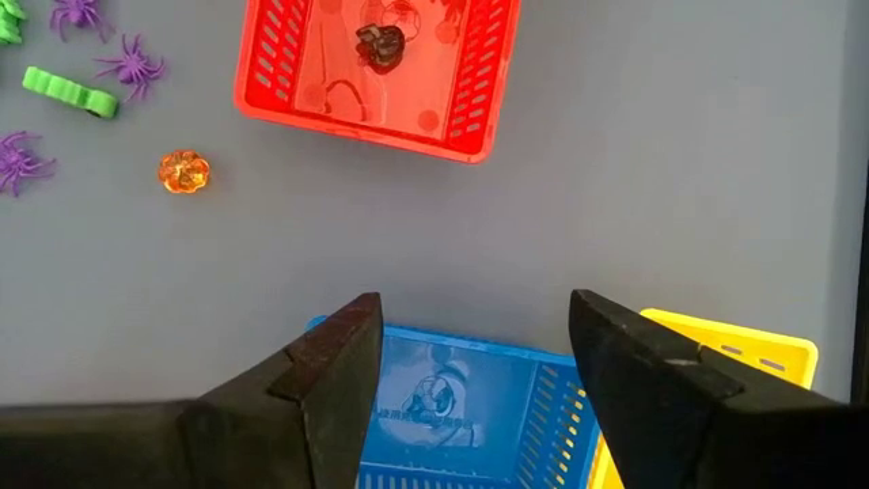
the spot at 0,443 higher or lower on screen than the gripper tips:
lower
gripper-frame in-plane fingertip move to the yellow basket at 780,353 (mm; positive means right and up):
189, -93
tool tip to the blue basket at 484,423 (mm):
187
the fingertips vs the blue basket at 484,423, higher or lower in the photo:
higher
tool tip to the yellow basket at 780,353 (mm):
241
